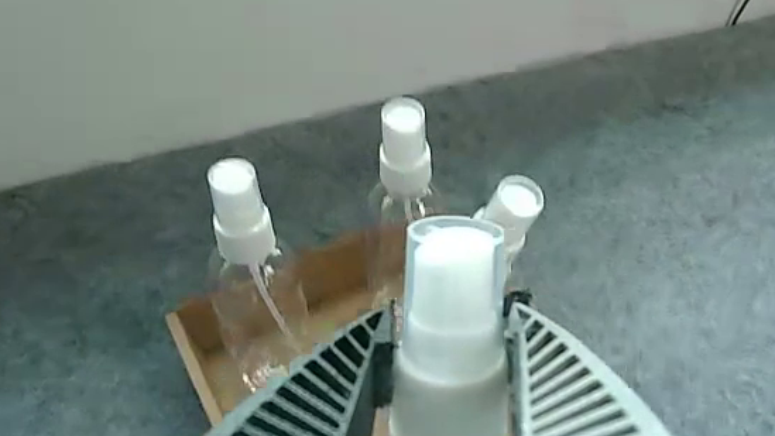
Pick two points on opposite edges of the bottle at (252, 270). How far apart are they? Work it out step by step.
Real span ~ 3.5 cm
Edge pixels: (209, 283), (291, 260)
Span in the image = sqrt((291 - 209)**2 + (283 - 260)**2) = 85 px
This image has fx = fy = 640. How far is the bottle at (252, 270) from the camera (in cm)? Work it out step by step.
Depth = focal length * real span / span in the image = 640 * 3.5 / 85 = 26.4 cm
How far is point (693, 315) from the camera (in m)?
0.376
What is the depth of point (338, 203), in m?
0.427
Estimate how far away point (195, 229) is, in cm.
40.4
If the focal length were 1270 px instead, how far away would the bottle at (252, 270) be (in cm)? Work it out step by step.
Depth = focal length * real span / span in the image = 1270 * 3.5 / 85 = 52.3 cm
